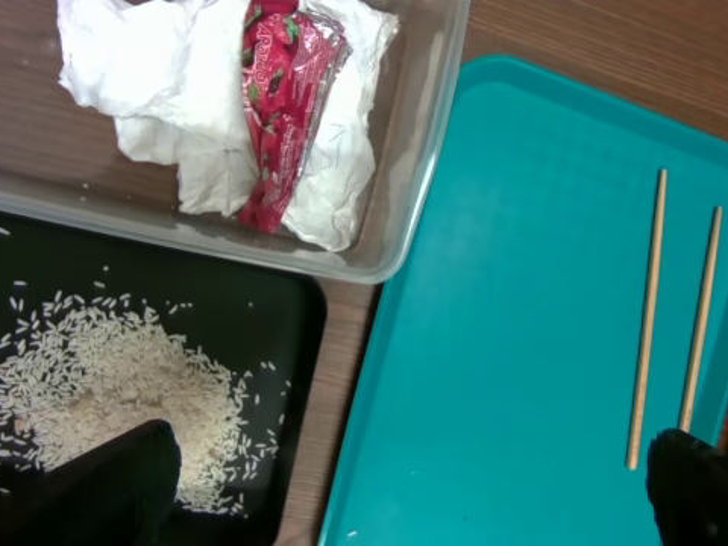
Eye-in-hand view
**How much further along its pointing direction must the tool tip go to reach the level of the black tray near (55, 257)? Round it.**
20 centimetres.

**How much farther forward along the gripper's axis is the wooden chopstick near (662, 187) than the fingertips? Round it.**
31 centimetres.

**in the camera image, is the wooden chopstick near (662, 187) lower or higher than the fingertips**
Higher.

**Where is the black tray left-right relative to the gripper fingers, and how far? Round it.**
22 centimetres left.

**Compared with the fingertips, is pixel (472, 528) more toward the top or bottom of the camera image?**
Bottom.

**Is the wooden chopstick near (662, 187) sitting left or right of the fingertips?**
Right.

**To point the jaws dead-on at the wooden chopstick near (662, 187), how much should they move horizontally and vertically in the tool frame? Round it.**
19 centimetres right, then 4 centimetres down.

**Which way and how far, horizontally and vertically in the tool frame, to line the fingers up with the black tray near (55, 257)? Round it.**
22 centimetres left, then 5 centimetres down.

